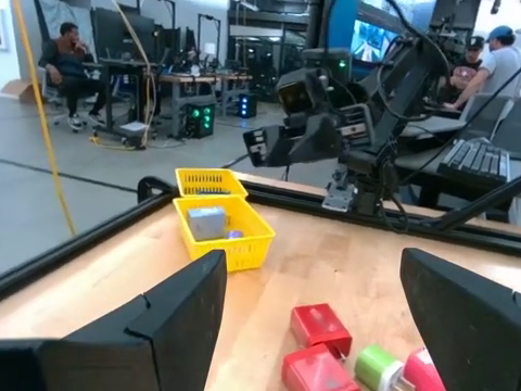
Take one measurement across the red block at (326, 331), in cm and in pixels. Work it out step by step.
Real size ~ 5.7 cm
Edge pixels: (292, 331), (346, 331)
Size in the image = 346 - 292 = 54 px
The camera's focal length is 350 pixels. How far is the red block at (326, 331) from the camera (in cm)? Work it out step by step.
Distance = focal length * real size / size in the image = 350 * 5.7 / 54 = 36.9 cm
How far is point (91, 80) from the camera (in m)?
4.521
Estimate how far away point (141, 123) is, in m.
4.560
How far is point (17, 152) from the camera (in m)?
3.585
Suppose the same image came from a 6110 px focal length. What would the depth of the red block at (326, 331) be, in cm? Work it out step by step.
Distance = focal length * real size / size in the image = 6110 * 5.7 / 54 = 644.9 cm
